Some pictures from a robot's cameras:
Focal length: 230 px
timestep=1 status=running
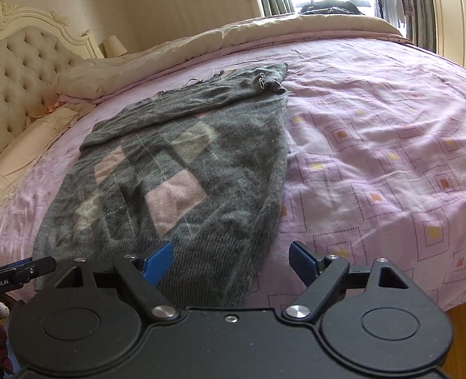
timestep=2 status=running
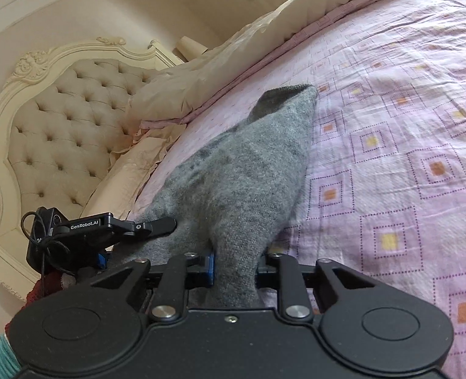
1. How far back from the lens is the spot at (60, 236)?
16.9 cm.
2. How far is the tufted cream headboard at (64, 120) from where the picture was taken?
86.4 cm.
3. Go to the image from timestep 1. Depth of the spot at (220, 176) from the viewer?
22.3 cm.
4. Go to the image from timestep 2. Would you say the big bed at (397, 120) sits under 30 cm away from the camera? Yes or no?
Yes.
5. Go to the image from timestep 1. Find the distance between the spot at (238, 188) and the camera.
20.4 cm.
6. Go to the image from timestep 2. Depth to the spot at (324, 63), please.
29.0 cm.
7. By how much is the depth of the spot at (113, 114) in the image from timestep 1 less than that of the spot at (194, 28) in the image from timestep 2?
133.1 cm.
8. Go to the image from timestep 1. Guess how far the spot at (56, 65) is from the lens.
98.1 cm.
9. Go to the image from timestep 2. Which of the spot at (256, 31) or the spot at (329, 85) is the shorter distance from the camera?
The spot at (329, 85).
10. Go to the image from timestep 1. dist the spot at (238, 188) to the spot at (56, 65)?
161.8 cm.
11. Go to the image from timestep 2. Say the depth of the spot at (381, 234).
9.9 cm.
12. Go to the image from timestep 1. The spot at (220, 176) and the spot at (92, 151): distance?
30.0 cm.
